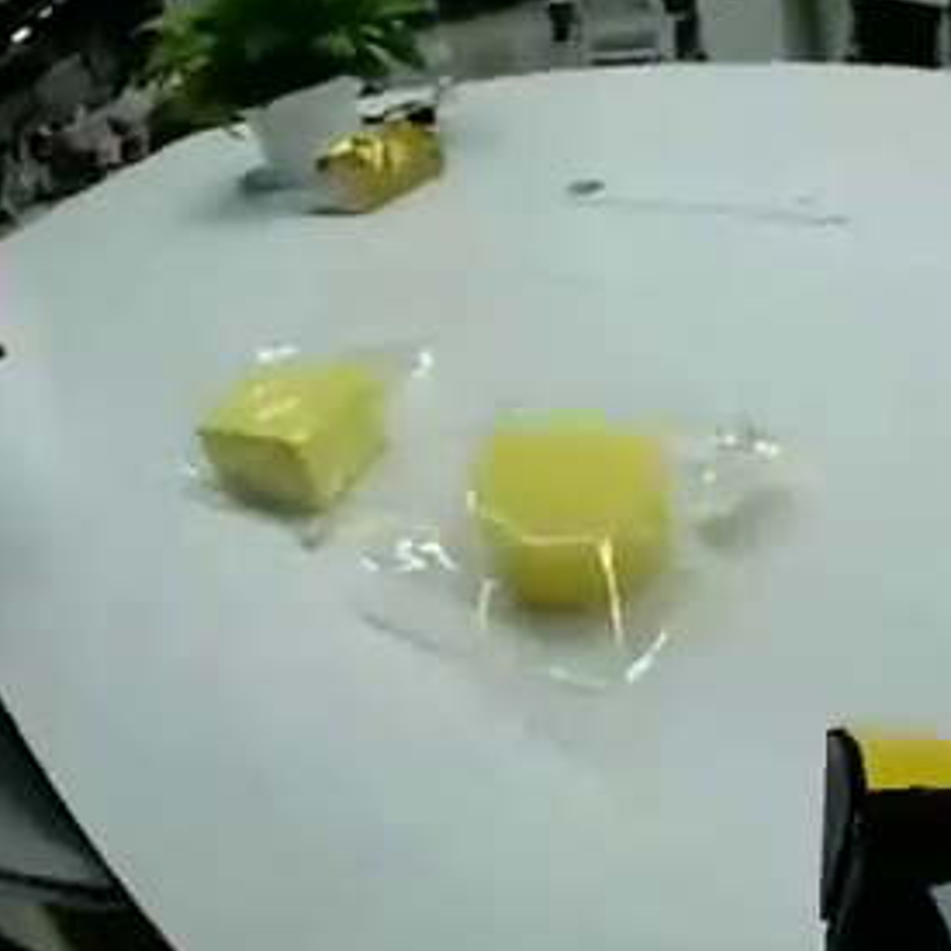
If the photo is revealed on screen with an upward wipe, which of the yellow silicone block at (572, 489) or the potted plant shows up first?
the yellow silicone block
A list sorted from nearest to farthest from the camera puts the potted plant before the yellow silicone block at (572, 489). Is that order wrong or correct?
wrong
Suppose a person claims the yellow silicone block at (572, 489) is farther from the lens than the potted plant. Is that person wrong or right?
wrong
